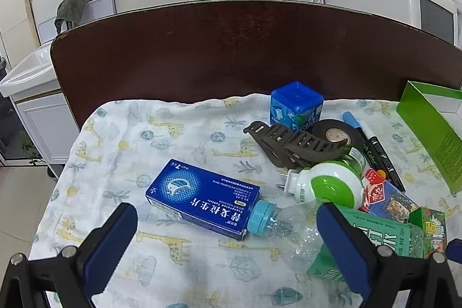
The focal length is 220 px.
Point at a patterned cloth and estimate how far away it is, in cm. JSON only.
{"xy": [192, 298], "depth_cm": 14.7}
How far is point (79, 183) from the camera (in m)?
0.235
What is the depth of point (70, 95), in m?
0.290
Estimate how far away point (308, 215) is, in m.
0.159
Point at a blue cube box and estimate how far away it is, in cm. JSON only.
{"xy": [296, 106], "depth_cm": 24.9}
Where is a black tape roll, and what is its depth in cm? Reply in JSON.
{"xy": [331, 130], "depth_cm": 27.2}
